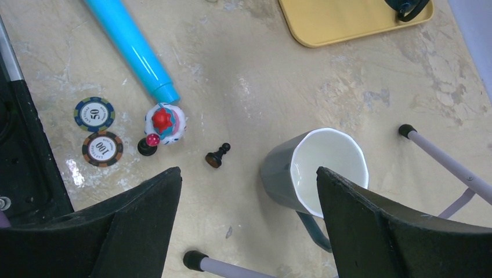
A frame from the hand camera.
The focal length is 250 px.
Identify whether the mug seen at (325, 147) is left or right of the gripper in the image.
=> right
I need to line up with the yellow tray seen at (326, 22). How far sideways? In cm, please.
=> right 12.2 cm
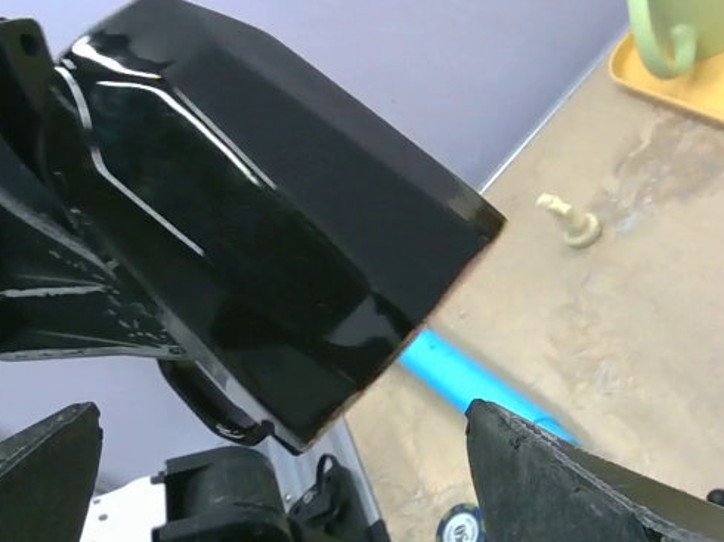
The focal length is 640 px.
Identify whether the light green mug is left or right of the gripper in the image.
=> right
